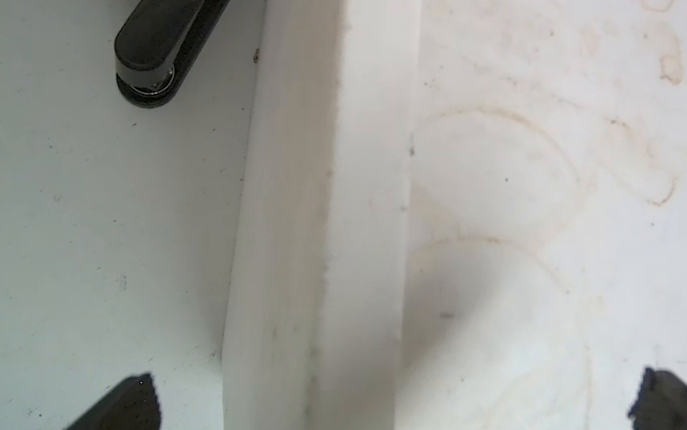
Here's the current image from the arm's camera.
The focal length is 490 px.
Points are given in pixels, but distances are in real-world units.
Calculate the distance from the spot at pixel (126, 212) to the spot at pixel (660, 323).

11.8 inches

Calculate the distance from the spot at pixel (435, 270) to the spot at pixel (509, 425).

1.5 inches

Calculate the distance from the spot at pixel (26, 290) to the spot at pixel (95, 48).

5.5 inches

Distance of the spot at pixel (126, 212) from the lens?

13.1 inches

